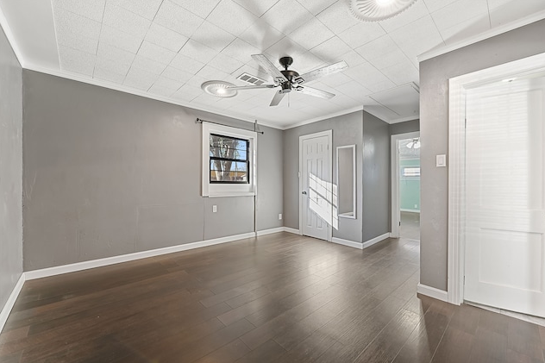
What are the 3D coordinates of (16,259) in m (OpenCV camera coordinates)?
(-2.80, 0.86, 2.44)

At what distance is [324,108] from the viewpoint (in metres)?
4.31

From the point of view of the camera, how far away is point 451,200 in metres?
2.28

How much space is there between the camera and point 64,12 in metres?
1.90

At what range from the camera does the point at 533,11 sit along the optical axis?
1859 mm

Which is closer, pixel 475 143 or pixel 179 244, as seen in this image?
pixel 475 143

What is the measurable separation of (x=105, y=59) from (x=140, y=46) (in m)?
0.62

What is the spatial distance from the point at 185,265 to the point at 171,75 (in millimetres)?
2672

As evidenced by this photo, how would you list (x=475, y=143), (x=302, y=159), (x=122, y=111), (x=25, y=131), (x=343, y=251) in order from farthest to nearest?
(x=302, y=159)
(x=343, y=251)
(x=122, y=111)
(x=25, y=131)
(x=475, y=143)

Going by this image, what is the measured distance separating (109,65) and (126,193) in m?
1.77

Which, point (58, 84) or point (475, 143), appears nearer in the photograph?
point (475, 143)

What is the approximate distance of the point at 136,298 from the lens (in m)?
2.34

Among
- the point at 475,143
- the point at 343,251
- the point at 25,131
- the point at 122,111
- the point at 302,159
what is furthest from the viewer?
the point at 302,159

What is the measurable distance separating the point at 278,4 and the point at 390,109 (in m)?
3.41

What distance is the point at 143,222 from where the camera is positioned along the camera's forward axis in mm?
3569

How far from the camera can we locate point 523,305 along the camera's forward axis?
6.67 feet

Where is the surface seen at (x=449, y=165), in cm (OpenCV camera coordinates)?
(181, -16, 230)

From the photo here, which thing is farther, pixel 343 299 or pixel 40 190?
pixel 40 190

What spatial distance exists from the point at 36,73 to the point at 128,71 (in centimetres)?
105

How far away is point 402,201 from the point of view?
991cm

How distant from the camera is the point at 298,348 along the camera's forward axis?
1.63 meters

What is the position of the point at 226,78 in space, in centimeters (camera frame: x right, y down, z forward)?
(-63, -141, 307)

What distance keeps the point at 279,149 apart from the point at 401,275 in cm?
373
